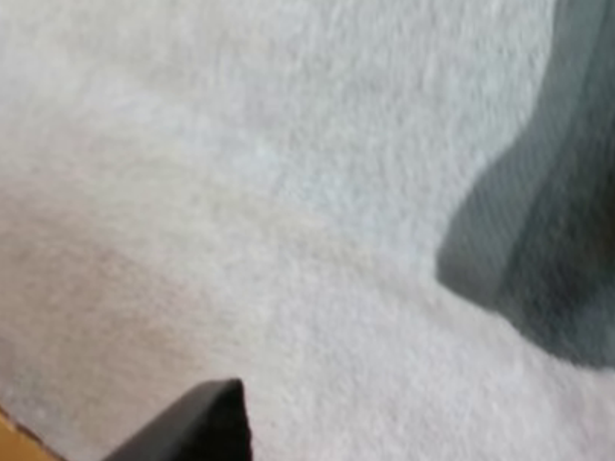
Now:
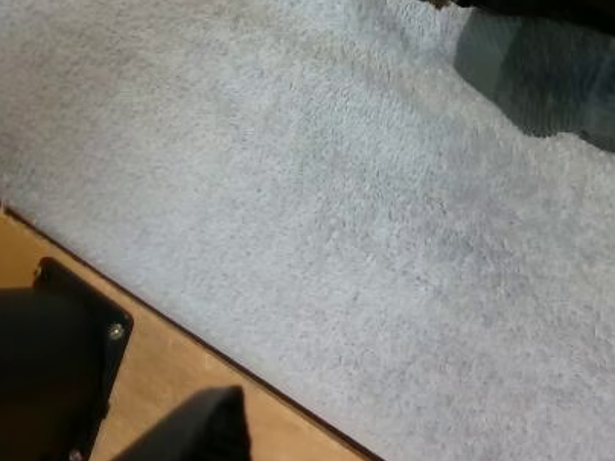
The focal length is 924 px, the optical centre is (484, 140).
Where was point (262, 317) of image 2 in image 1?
out of view
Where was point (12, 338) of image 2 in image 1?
out of view
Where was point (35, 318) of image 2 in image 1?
out of view
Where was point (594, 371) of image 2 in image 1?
out of view
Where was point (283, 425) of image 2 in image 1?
out of view
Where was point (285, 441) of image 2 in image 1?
out of view
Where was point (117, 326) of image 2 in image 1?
out of view
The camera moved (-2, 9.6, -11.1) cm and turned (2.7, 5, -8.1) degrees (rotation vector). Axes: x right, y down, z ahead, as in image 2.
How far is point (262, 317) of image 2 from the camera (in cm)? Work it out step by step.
In image 1: out of view, so can't triangulate
Depth by eye ≈ 48.3 cm
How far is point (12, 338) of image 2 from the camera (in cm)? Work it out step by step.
In image 1: out of view, so can't triangulate
Depth by eye ≈ 47.5 cm
